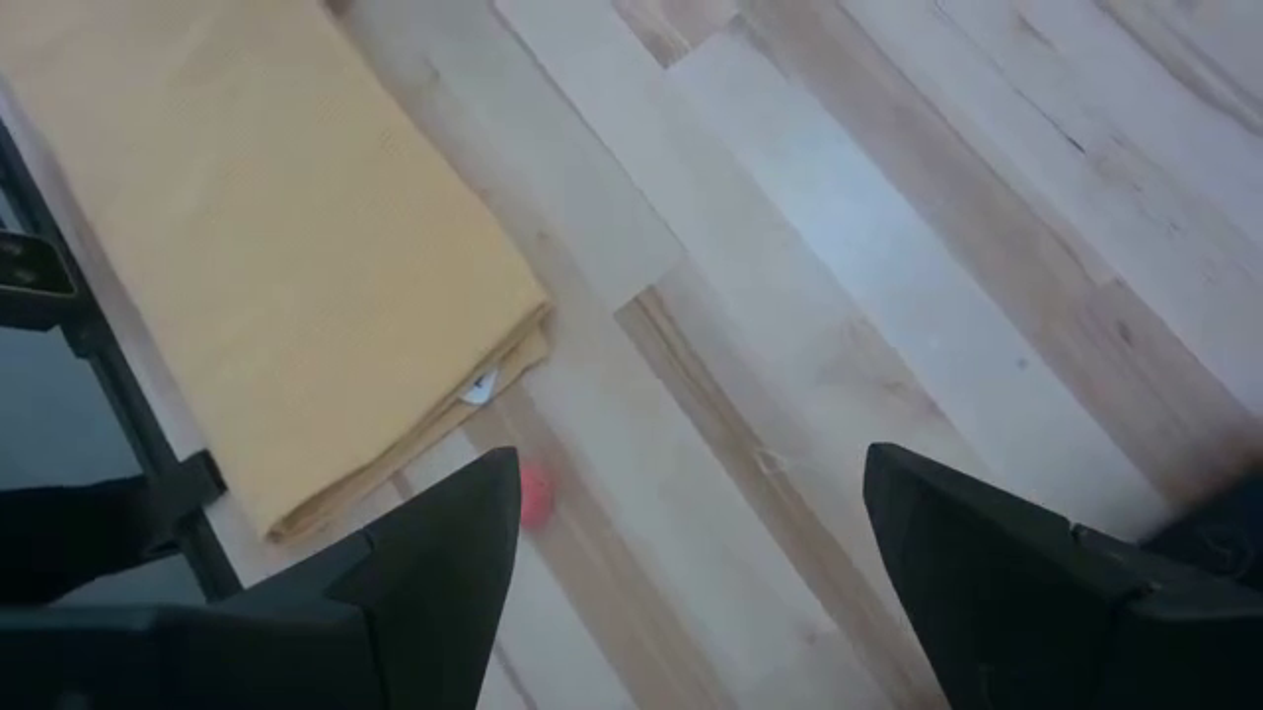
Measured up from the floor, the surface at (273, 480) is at 22 millimeters.
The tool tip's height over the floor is 173 millimeters.
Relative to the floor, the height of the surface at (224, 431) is 16 millimeters.
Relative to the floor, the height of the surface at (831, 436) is 0 millimeters.
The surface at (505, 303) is 18 millimeters above the floor.
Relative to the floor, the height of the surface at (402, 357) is 16 millimeters.
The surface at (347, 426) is 18 millimeters above the floor.
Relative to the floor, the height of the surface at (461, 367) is 18 millimeters.
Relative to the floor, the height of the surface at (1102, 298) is 0 millimeters.
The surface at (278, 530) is 21 millimeters above the floor.
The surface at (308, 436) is 18 millimeters above the floor.
